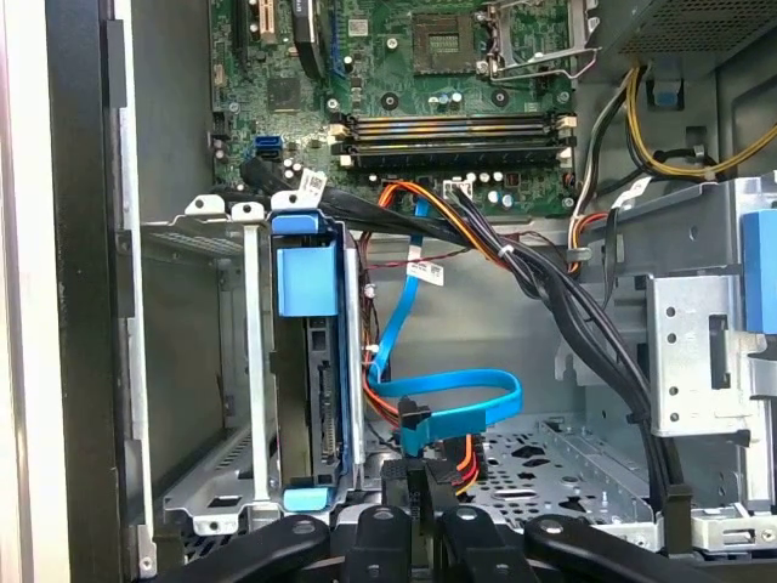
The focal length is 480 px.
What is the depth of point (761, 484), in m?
0.18
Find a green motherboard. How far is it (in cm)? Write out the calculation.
Pixel: (390, 78)
Opposite edges: (214, 109), (572, 109)
Span in the image = 572 − 214 = 358 px
True span ≈ 24.3 cm
Distance = focal length × true span ÷ span in the image = 480 × 24.3 ÷ 358 = 32.6 cm
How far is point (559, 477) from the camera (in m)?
0.25
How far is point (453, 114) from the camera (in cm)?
31.8
